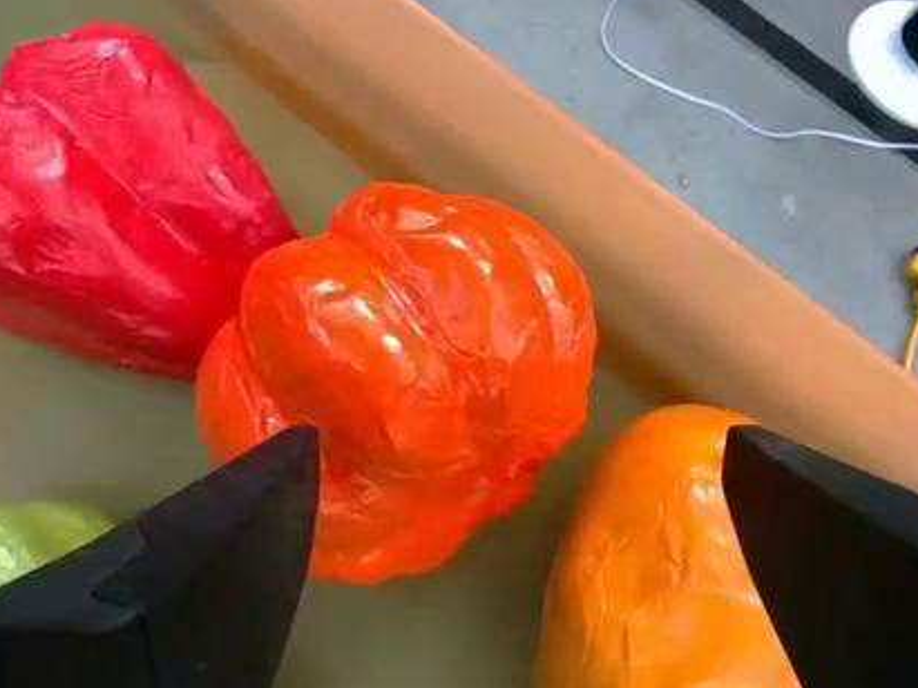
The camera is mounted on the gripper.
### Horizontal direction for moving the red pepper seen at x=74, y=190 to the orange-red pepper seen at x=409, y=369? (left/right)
right

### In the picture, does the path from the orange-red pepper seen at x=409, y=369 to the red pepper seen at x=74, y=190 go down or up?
up

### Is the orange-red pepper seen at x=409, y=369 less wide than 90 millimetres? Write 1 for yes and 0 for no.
1

